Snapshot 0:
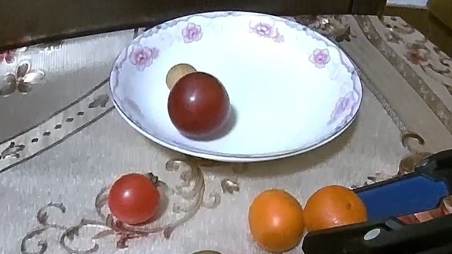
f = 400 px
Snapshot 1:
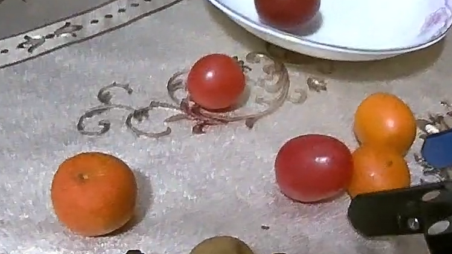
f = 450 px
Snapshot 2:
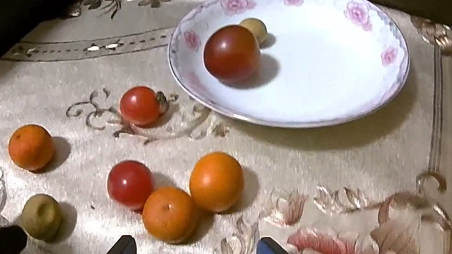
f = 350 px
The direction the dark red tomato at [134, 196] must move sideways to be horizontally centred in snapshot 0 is right.
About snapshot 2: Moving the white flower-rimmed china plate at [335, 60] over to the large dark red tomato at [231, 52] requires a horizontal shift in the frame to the left.
